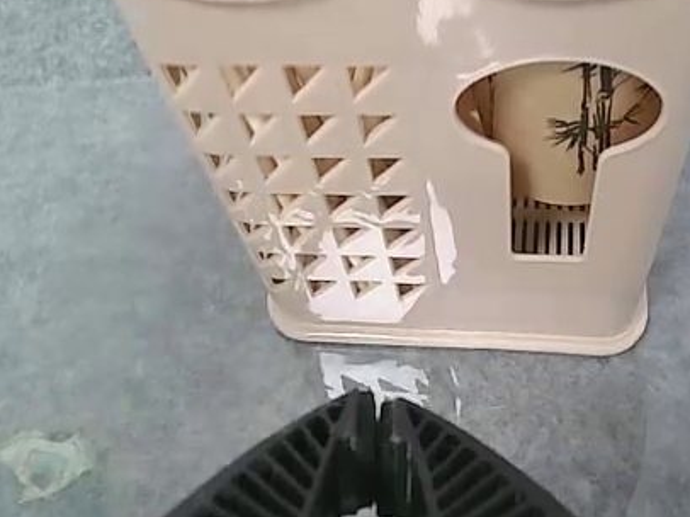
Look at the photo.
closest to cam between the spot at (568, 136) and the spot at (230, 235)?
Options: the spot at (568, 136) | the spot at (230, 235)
the spot at (568, 136)
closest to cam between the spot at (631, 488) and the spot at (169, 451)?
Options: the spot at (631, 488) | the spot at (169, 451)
the spot at (631, 488)
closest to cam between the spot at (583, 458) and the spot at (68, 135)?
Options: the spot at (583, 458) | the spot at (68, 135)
the spot at (583, 458)
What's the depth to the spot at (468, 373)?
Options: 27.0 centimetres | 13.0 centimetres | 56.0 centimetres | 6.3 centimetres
27.0 centimetres
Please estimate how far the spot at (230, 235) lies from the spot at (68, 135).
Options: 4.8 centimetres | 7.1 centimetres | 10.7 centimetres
10.7 centimetres
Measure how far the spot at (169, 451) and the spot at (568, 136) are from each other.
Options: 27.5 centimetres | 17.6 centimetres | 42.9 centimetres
17.6 centimetres
